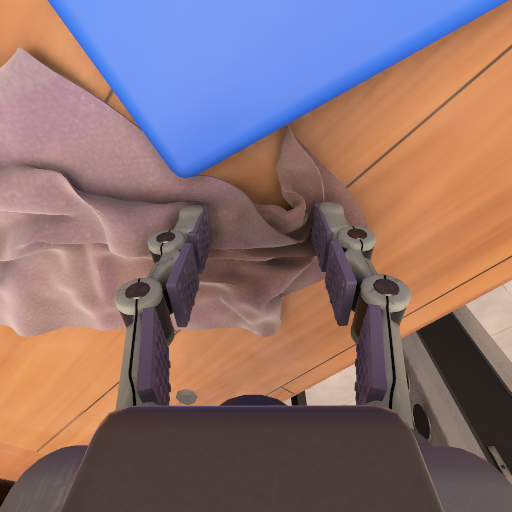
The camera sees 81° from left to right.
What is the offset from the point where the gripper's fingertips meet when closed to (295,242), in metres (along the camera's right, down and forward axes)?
(0.018, 0.000, 0.012)

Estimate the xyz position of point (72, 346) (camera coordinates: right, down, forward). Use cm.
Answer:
(-14.2, 7.0, 23.0)

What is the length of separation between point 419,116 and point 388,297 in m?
0.094

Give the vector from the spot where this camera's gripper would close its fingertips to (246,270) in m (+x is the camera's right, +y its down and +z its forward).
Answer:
(-0.008, 0.016, 0.038)

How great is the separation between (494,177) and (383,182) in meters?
0.056

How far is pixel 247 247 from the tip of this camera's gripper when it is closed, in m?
0.020

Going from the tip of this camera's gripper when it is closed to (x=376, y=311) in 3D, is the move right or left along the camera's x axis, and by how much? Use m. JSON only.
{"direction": "right", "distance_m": 0.033}

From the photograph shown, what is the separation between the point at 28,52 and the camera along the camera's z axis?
120 mm

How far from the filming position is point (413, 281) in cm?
19.2

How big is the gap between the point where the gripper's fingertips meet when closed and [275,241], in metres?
0.013

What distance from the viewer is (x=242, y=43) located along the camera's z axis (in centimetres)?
9.7

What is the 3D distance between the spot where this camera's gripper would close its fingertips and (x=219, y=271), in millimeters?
52

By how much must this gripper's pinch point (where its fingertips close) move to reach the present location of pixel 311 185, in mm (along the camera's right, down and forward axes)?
(25, -28, 9)

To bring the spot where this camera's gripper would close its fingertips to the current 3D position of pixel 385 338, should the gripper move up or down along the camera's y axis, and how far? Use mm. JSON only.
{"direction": "down", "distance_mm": 29}

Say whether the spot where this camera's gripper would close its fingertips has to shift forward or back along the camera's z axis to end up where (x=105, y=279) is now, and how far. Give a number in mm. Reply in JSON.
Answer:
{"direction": "forward", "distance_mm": 43}

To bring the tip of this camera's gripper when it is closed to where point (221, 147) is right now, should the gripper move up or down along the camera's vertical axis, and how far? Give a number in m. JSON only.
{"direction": "up", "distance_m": 0.036}

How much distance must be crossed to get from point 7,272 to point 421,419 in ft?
2.153

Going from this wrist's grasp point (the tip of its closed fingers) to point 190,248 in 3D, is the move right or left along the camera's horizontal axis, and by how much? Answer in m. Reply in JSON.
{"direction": "left", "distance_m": 0.028}

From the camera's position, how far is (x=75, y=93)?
124 millimetres

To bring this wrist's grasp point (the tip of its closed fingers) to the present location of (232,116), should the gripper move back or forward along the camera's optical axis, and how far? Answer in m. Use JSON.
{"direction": "back", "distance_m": 0.030}
